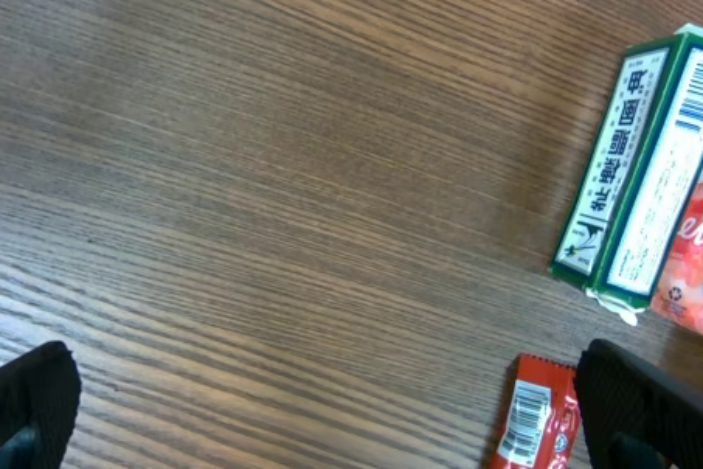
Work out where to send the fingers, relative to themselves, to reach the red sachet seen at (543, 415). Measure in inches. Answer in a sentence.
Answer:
That's 3.5 inches right, 3.9 inches down and 2.9 inches forward.
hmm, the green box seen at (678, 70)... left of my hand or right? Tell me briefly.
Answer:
My answer: right.
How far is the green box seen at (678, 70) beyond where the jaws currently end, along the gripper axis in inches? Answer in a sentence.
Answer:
I'd say 3.8 inches.
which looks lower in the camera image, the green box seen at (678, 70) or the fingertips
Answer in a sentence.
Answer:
In the camera image, the fingertips appear lower than the green box seen at (678, 70).
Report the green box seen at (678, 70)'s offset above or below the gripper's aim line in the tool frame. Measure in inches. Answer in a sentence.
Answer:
The green box seen at (678, 70) is 1.4 inches up.
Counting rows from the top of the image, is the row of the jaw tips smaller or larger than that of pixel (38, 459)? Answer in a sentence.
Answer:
The row number is smaller for the jaw tips.
